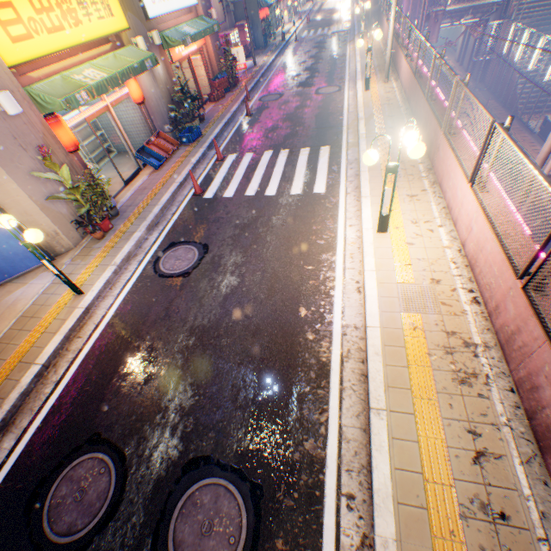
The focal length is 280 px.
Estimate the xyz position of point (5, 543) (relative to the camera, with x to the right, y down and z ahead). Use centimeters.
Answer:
(-375, 373, 383)

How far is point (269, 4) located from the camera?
24.4 meters

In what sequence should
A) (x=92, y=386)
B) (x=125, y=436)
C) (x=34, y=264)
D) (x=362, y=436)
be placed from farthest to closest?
(x=34, y=264), (x=92, y=386), (x=125, y=436), (x=362, y=436)

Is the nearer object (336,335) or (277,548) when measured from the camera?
(277,548)

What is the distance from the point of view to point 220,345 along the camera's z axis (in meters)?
5.39

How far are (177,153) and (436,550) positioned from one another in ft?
44.1

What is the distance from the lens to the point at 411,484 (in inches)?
134

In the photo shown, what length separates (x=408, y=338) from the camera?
464 centimetres

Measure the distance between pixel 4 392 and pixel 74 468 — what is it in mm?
2324

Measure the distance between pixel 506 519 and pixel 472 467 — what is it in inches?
19.9

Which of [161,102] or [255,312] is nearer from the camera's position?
[255,312]

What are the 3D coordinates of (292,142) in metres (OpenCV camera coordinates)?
(0.68, -5.41, 11.20)

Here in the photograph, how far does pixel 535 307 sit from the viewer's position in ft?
11.4

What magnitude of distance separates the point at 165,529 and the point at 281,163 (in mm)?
10053

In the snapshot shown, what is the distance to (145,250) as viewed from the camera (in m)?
7.87

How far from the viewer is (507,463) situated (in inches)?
133

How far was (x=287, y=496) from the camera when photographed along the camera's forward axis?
3.68m

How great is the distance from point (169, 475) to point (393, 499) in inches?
122

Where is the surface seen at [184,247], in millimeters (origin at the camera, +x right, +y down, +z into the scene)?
(-2532, -780, 7680)

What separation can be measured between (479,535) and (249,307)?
456cm

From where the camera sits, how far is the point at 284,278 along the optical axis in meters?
6.30

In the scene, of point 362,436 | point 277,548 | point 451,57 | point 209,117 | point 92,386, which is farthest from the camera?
point 451,57
